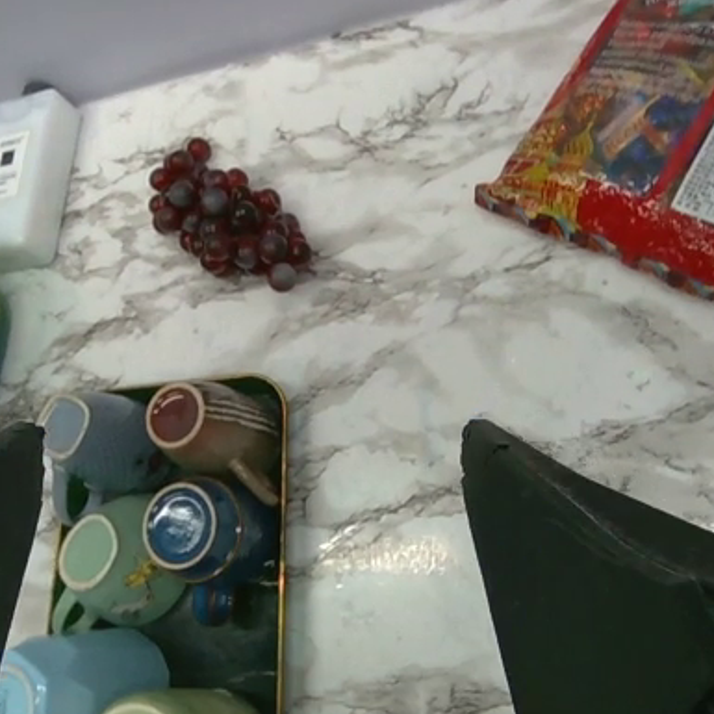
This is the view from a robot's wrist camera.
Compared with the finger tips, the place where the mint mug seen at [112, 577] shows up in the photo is lower.
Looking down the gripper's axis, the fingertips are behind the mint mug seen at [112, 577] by 10.3 cm.
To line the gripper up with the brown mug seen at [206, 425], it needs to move 3.6 cm left.
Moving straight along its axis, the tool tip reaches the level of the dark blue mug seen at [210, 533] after 10.5 cm.
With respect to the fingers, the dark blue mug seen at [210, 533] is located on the left.
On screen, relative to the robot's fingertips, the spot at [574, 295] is higher.
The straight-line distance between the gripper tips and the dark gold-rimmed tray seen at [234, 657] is 37.5 cm.
